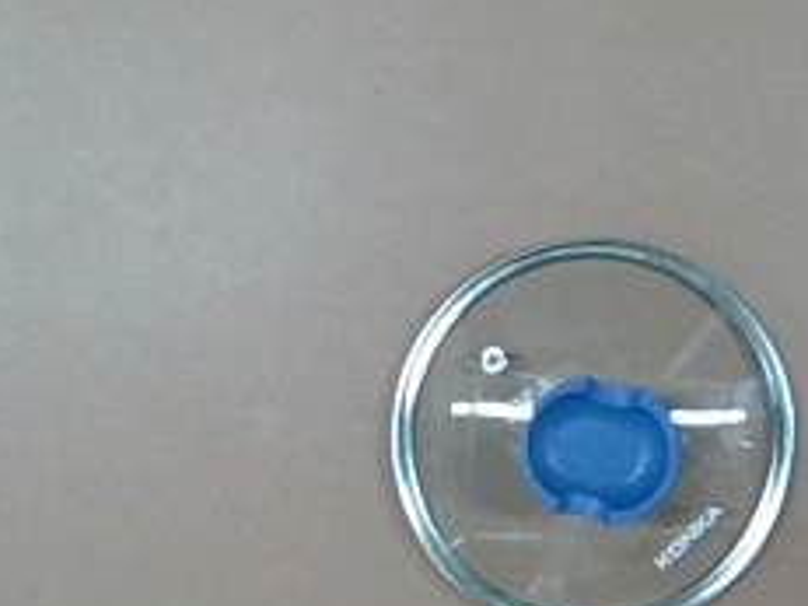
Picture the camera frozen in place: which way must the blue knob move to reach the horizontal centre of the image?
Left
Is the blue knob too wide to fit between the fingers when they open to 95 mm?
No
